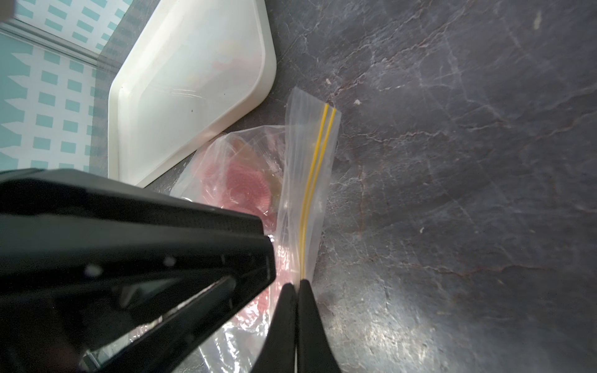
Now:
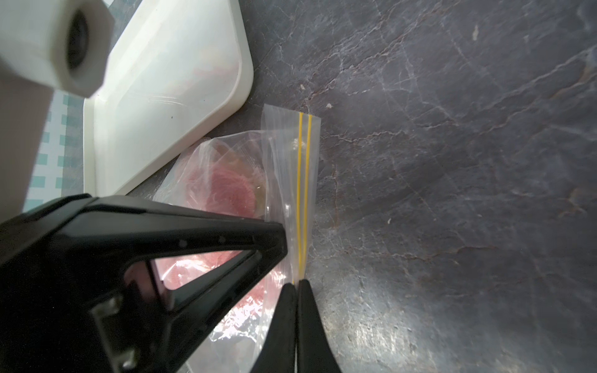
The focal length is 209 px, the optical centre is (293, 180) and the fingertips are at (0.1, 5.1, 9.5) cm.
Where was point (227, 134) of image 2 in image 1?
[244, 128]
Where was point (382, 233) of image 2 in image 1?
[413, 242]
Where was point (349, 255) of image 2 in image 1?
[374, 264]
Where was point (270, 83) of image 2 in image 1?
[293, 77]
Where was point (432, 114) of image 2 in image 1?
[478, 114]
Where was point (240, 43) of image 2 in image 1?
[264, 33]
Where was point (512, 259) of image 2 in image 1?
[572, 284]
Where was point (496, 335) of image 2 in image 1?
[547, 368]
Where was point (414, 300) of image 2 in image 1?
[447, 318]
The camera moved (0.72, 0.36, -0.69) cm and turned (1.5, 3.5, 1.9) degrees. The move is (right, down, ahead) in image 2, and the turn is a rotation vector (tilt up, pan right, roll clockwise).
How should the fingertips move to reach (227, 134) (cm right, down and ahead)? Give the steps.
In image 1: (244, 128)
Lens distortion: small
Without the rotation = (244, 128) rotated by (-1.5, -3.5, -1.9) degrees = (229, 135)
Disparity in x = 229 - 227 = 2 px, too small to triangulate
Estimated depth ≈ 21.5 cm
Right of the camera ≈ -6.7 cm
Down from the camera ≈ -4.4 cm
From the fingertips = (right, down, depth) - fingertips = (-6.7, -4.4, 21.5) - (0.1, 5.1, 9.5) = (-6.8, -9.5, 12.0) cm
If I closed now, would that point be between the fingertips? no
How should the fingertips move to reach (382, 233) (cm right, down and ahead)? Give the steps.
In image 1: (413, 242)
Lens distortion: small
Without the rotation = (413, 242) rotated by (-1.5, -3.5, -1.9) degrees = (399, 242)
Disparity in x = 399 - 382 = 17 px
Pixels from centre = 399 - 293 = 106 px
Depth = (focal length × move right - pixels from centre × move ahead) / disparity = (209 × 0.72 - 106 × (-0.69)) / 17 = (150.48 - (-73.14)) / 17 = 223.62 / 17 = 13.2 cm
Right of the camera ≈ 5.6 cm
Down from the camera ≈ 3.1 cm
From the fingertips = (right, down, depth) - fingertips = (5.6, 3.1, 13.2) - (0.1, 5.1, 9.5) = (5.5, -2.0, 3.7) cm
If I closed now, would that point be between the fingertips? no
